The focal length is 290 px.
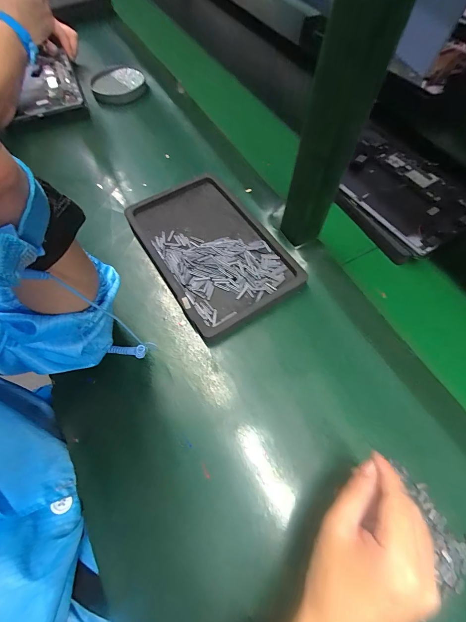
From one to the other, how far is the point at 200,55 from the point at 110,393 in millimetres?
735

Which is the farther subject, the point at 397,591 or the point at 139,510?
the point at 139,510

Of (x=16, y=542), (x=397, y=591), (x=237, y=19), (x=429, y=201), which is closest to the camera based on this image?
(x=397, y=591)

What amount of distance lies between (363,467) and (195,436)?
183mm

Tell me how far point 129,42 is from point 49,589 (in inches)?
34.38

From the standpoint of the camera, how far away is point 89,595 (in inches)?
12.81

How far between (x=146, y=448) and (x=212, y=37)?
1.026m

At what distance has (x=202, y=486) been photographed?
32.1 cm

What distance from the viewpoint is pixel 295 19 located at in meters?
0.664

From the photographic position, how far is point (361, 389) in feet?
1.062

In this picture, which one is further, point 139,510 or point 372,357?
point 372,357

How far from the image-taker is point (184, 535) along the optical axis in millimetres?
293

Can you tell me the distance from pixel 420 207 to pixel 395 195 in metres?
0.041

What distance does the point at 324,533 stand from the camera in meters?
0.217

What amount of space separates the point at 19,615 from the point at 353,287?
0.453 m

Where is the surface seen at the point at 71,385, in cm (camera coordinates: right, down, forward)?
(-18.2, 8.4, 32.6)

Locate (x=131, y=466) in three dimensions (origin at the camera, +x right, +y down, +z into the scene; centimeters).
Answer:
(-11.1, 17.1, 31.7)

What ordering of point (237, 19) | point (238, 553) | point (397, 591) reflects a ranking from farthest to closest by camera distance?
1. point (237, 19)
2. point (238, 553)
3. point (397, 591)

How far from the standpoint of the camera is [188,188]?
0.453 meters

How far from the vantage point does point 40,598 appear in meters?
0.236

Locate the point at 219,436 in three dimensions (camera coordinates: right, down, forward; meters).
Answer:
(-0.016, 0.149, 0.342)

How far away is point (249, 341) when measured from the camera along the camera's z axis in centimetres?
36.9

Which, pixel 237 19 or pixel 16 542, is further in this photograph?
pixel 237 19
